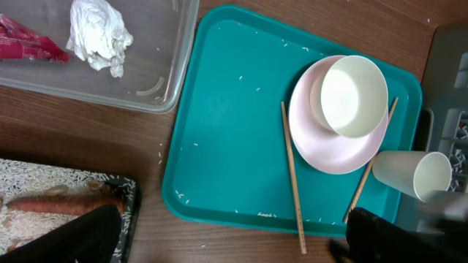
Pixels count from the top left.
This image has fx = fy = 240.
If the camera were centred on the cup located at (414, 172) and should pan to centre the red wrapper located at (23, 44), which pan direction would be an error, right or left?
Right
In a horizontally flipped copy of this photo, is the red wrapper located at (23, 44) to the left or right of the cup located at (414, 172)?
Right
Is the pixel column number of the white tissue located at (99, 40) lower than that of the image's centre column?
Yes
If this photo were placed immediately to the right of another photo, would the white plate located at (337, 154) be closer to the join than to this photo's outer edge?
No
